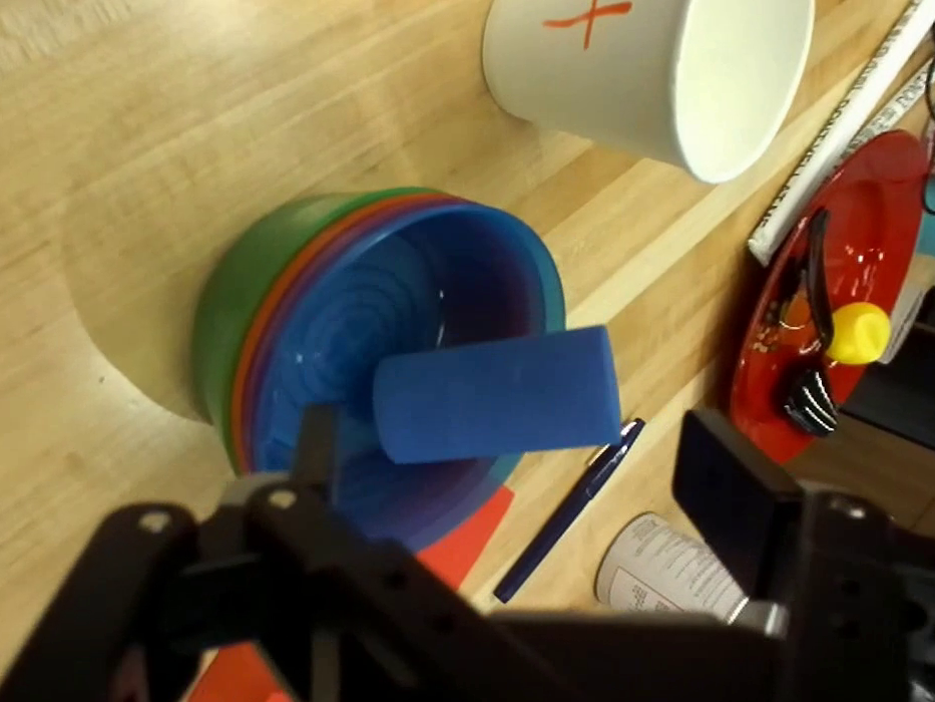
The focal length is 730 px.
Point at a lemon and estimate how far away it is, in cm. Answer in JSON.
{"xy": [857, 335], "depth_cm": 56.8}
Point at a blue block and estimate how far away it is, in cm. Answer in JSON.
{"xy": [495, 395], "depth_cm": 22.5}
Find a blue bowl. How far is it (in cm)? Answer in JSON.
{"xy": [350, 321], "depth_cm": 25.0}
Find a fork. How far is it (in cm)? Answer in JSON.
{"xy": [809, 400], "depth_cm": 57.8}
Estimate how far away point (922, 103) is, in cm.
55.3
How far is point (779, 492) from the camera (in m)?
0.126
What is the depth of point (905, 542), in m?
0.119
